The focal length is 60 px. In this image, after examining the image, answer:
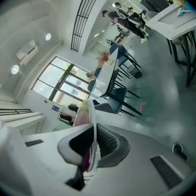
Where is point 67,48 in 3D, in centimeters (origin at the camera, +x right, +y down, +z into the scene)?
(-285.3, -463.5, 395.6)

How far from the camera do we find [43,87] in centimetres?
325.1

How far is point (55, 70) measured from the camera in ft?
12.28

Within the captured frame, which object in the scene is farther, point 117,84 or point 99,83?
point 117,84

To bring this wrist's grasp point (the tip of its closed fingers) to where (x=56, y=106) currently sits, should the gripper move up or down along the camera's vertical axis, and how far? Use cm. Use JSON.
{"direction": "down", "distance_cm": 56.2}

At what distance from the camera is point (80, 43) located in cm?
335.6

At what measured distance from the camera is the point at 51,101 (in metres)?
3.23

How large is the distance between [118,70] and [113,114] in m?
1.06

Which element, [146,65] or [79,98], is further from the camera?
[79,98]

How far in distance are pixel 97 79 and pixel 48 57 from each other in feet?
17.49

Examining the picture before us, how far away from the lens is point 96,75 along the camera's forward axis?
1.48 m

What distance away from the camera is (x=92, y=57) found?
15.769 feet

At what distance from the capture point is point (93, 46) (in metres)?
5.03

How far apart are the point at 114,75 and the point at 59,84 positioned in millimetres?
4192

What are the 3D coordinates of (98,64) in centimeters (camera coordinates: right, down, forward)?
(6.9, -314.5, 495.8)

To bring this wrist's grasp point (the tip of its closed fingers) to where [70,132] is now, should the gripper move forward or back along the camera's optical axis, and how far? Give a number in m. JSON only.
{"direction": "back", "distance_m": 0.036}

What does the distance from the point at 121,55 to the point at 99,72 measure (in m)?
0.79

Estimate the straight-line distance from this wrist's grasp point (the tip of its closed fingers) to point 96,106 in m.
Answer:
0.52

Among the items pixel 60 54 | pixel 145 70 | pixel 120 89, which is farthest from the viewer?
pixel 60 54

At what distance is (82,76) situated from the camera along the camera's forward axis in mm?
4633

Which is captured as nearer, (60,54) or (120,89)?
(120,89)

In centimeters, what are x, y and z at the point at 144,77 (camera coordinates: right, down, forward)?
(96.6, -40.9, 97.8)

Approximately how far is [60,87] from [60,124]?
2.63m

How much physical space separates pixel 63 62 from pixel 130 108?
5790 millimetres

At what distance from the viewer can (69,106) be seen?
330.7 centimetres

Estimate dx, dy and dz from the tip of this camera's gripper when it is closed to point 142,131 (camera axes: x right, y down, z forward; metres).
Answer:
(0.654, 0.434, 0.545)

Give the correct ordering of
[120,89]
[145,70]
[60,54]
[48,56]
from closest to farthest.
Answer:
1. [120,89]
2. [145,70]
3. [48,56]
4. [60,54]
